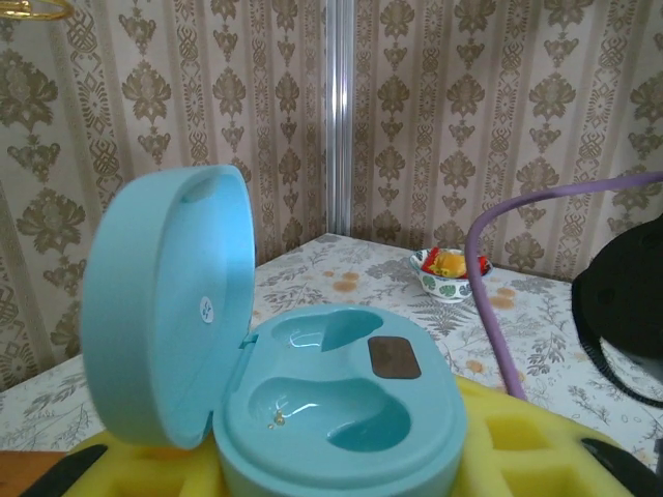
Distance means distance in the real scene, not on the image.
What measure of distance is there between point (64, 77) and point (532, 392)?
23.57 inches

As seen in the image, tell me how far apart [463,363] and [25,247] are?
19.63 inches

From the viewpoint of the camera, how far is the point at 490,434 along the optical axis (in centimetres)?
6.7

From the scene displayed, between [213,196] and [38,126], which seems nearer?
[213,196]

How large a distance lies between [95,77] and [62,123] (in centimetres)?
6.6

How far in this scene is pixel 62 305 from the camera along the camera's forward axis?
1.535 feet

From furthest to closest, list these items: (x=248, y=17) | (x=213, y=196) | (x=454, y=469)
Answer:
(x=248, y=17), (x=213, y=196), (x=454, y=469)

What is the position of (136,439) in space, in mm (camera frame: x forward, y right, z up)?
(51, -25, -24)

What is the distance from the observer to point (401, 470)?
49 millimetres

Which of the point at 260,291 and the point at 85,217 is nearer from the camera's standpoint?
the point at 85,217

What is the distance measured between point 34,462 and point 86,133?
1.100 feet

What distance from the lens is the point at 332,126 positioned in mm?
855

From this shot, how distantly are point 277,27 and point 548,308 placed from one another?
2.048 feet

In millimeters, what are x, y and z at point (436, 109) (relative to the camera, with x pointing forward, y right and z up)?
(757, 191, 263)

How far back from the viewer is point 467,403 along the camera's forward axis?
2.78 inches

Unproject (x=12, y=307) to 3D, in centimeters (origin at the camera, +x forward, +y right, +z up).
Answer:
(42.5, -34.3, -6.2)

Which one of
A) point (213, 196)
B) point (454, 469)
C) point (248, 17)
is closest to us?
point (454, 469)

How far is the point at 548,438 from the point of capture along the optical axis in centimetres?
6.2

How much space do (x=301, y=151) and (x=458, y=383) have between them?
761 mm

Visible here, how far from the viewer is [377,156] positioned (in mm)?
851

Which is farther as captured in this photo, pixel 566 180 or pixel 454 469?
pixel 566 180

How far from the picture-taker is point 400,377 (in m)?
0.07

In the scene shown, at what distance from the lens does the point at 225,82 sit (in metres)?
0.61
